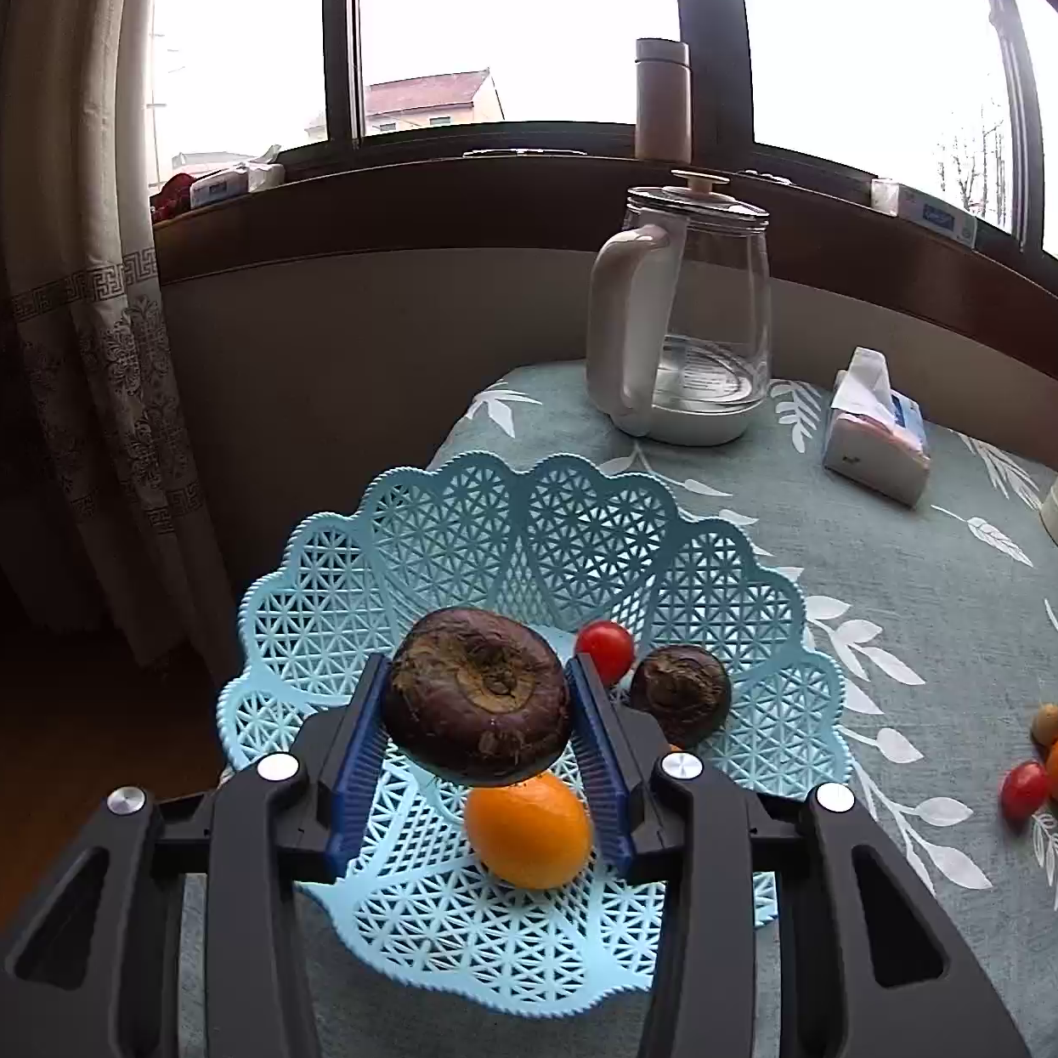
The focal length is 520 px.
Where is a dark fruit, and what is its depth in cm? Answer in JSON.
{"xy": [473, 704], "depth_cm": 9.9}
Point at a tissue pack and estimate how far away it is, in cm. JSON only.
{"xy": [874, 435], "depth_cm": 30.8}
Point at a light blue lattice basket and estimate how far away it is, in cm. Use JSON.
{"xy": [554, 546], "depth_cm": 24.3}
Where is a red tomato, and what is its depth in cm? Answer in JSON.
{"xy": [610, 647], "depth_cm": 19.9}
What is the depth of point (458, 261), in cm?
56.9
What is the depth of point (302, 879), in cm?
6.4
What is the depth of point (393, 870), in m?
0.139
